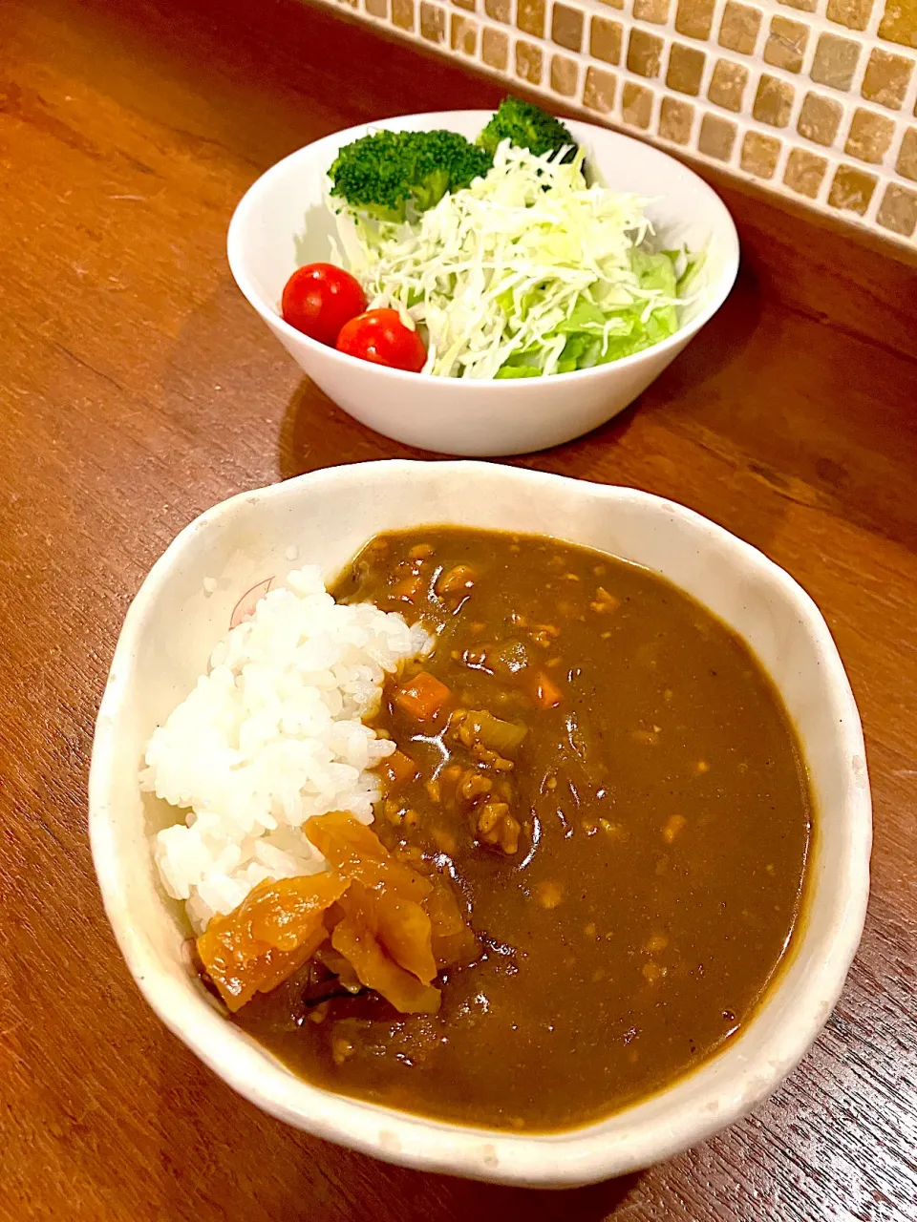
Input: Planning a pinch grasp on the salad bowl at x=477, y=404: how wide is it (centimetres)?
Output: 14.7 centimetres
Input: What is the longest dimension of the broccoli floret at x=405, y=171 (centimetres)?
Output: 5.3 centimetres
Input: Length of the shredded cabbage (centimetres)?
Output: 11.3 centimetres
